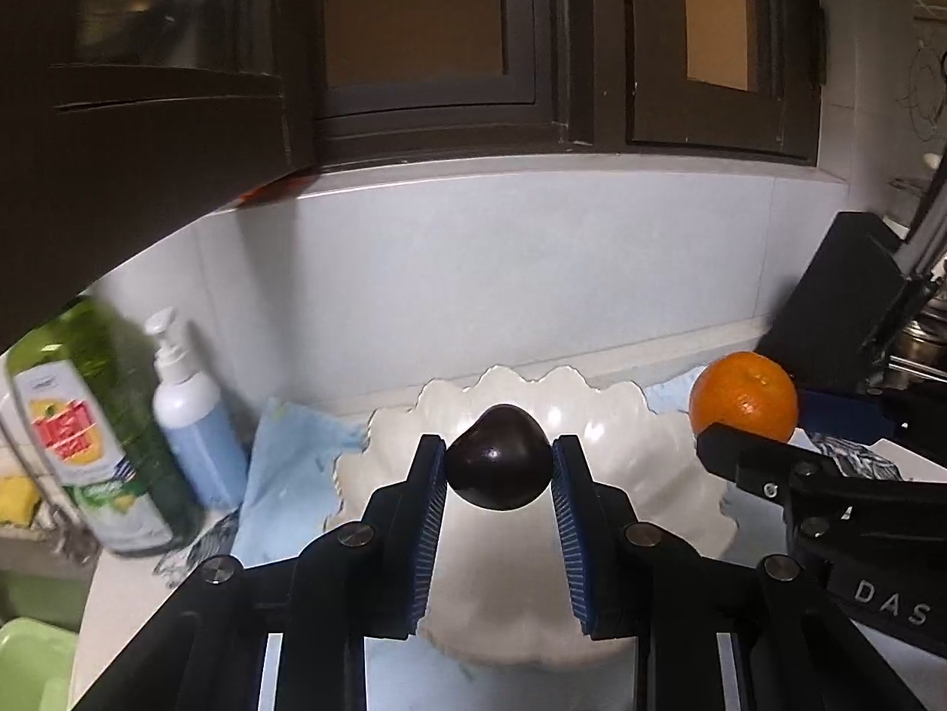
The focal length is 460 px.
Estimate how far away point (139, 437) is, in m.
0.263
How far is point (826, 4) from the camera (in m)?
0.418
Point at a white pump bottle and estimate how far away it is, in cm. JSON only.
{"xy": [191, 421], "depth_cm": 29.0}
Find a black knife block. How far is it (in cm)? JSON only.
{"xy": [859, 300], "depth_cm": 35.2}
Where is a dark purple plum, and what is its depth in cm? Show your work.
Location: (501, 470)
Edges: (464, 499), (540, 427)
Apparent size = sqrt((540 - 464)^2 + (499 - 427)^2) = 105 px
Real size ≈ 2.8 cm
Depth = focal length * real size / apparent size = 460 * 2.8 / 105 = 12.3 cm
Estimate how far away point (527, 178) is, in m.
0.370
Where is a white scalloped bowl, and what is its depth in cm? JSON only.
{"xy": [663, 489], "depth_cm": 33.6}
